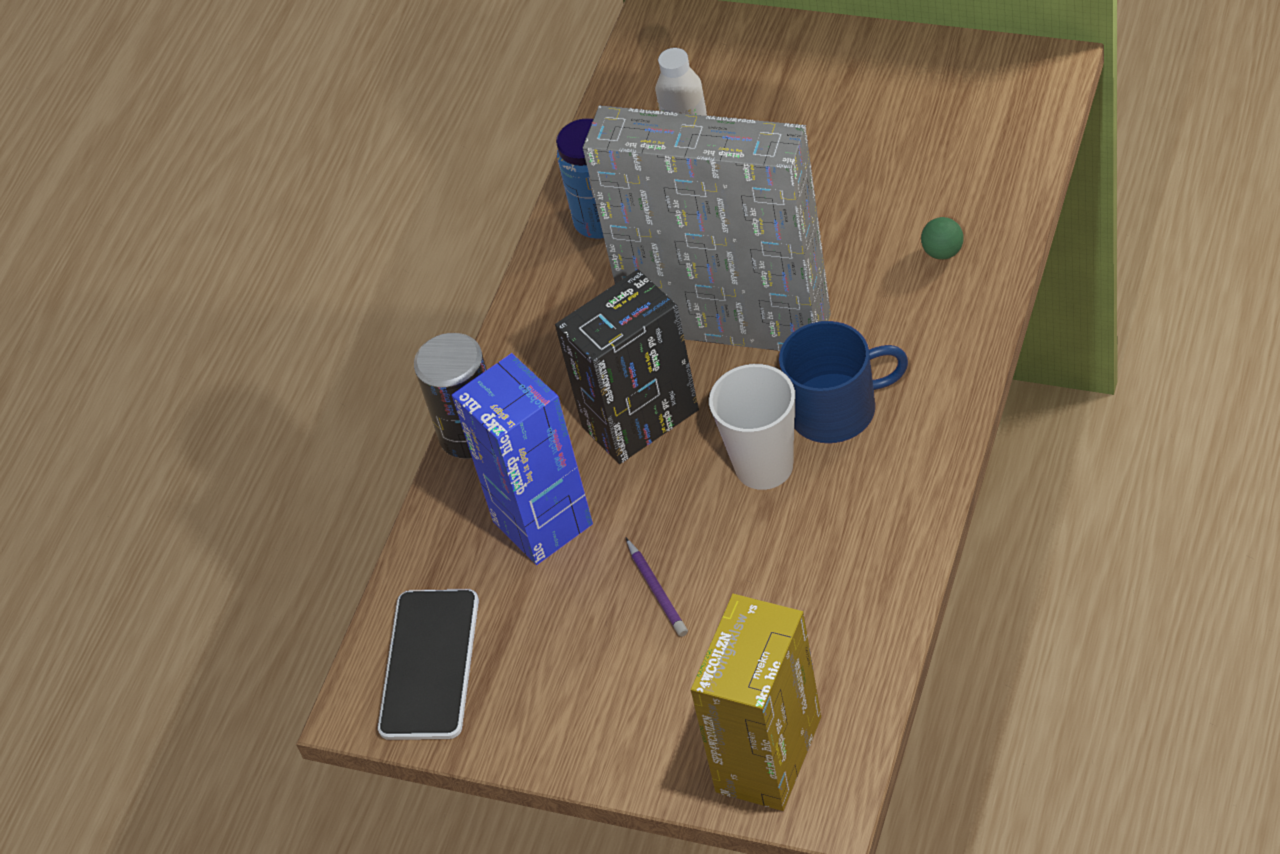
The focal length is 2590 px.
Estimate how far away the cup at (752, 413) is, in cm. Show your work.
Physical size ≈ 11.9 cm
Opposite edges: (752, 364), (752, 487)
Size in pixels = 487 - 364 = 123 px
Distance from the camera = focal length * physical size / size in pixels = 2590 * 11.9 / 123 = 250.6 cm
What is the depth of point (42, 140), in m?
3.792
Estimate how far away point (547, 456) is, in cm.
235.3
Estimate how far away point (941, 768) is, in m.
2.936
